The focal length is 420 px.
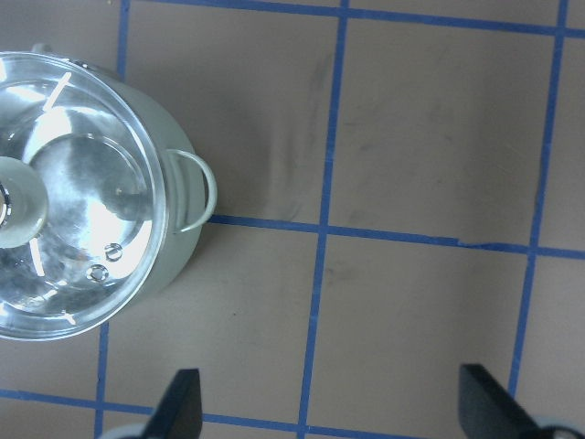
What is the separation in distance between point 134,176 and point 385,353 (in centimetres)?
34.0

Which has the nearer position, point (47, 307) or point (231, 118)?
point (47, 307)

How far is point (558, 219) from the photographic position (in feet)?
1.544

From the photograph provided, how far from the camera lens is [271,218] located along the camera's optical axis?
480 mm

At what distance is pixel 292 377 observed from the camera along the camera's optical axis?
49.6 centimetres

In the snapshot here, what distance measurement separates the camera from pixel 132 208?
436 mm

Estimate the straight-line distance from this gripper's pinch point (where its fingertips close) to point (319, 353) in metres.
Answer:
0.347

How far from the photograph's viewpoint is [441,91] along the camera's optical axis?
1.517 feet

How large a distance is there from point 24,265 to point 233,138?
0.816 ft

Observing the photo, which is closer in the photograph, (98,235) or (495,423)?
(495,423)

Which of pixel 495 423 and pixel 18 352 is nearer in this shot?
pixel 495 423

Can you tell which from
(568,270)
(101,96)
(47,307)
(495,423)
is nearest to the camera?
(495,423)

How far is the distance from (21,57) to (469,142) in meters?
0.438

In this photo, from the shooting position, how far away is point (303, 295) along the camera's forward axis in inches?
19.18

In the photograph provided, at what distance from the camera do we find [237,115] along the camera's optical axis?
472mm

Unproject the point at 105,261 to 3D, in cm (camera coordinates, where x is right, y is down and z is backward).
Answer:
(-19.6, 4.5, -43.0)

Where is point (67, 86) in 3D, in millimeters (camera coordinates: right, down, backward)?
(-208, -117, -379)

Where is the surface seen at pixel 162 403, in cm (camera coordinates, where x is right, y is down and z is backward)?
(-3.9, 5.4, -12.1)

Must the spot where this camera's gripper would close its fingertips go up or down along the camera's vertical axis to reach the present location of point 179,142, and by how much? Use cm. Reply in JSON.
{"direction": "up", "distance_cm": 13.0}

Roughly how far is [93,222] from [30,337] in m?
0.122

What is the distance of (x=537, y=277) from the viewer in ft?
1.565

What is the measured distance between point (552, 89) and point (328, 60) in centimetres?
24.6

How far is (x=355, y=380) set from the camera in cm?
49.4

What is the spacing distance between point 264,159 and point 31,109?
0.767ft

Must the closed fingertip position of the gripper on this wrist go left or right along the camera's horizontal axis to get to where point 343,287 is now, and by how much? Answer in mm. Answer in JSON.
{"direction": "right", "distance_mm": 41}

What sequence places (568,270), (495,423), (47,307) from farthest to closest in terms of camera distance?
(568,270) → (47,307) → (495,423)

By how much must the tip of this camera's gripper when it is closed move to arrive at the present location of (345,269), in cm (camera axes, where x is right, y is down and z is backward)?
(4.4, 0.0, -32.3)
